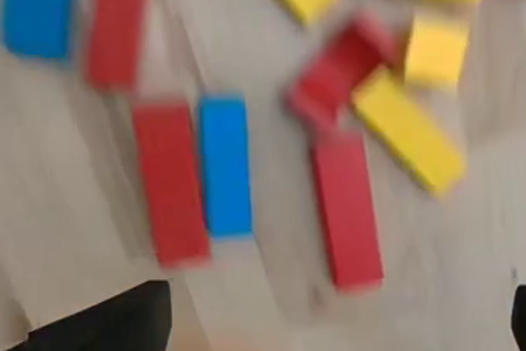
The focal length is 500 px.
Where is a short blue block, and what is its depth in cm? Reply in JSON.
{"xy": [224, 134], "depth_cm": 26.9}
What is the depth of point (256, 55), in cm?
27.7
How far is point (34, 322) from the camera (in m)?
0.295
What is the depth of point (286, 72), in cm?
28.2
